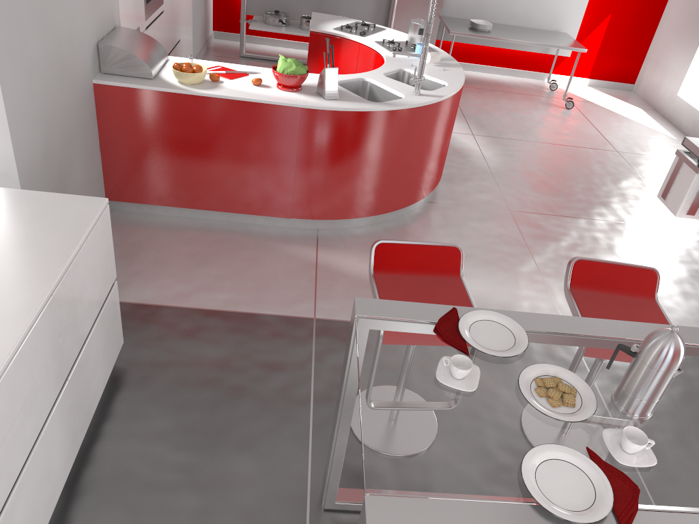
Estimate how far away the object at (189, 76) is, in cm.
363.2
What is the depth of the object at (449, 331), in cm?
183.9
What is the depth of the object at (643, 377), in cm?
160.3
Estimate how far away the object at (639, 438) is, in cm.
152.3
